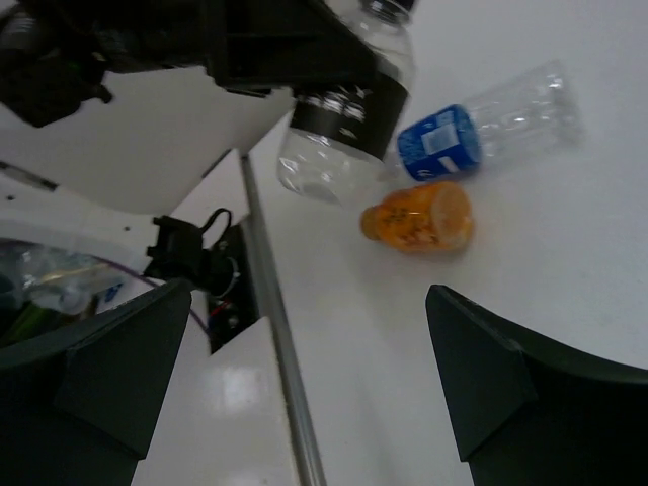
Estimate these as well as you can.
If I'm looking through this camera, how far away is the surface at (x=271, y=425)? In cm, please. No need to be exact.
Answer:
Roughly 47 cm from the viewpoint.
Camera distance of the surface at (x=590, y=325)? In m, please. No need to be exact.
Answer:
Its depth is about 0.30 m.
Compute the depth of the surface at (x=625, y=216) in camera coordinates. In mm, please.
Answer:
Maybe 317 mm.
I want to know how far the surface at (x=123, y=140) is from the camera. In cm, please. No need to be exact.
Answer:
72 cm from the camera.
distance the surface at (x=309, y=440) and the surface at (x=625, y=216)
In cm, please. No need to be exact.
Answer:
37 cm or so.
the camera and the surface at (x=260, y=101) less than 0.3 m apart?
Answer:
no
